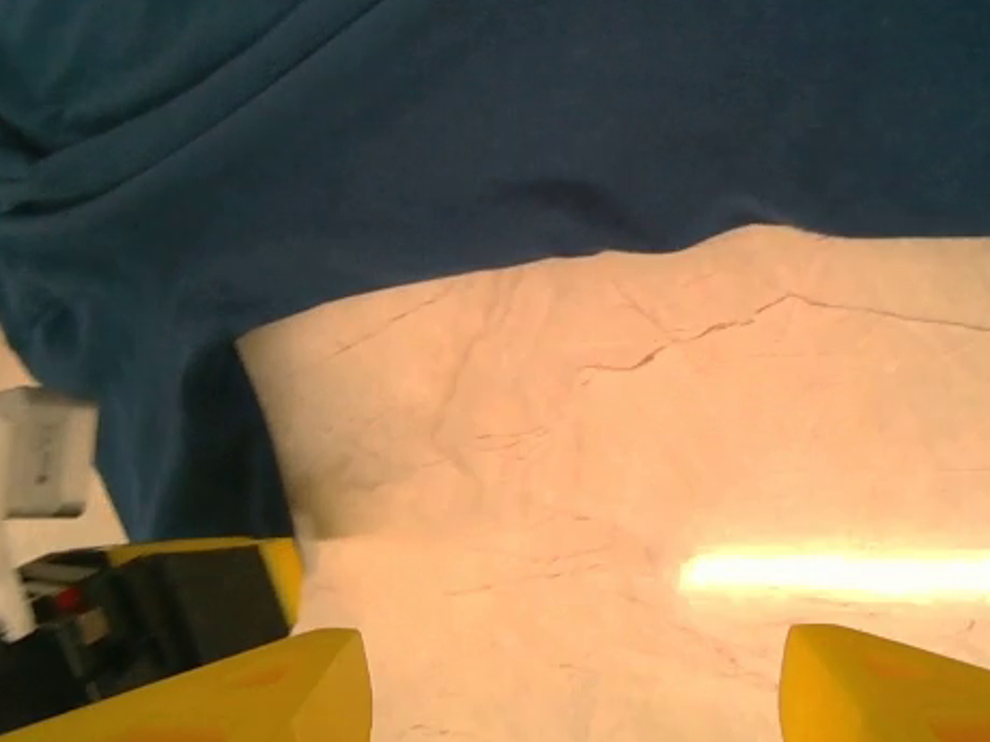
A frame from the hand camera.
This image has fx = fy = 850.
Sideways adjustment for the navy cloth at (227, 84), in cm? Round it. 12 left
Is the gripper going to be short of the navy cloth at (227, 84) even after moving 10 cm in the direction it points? yes
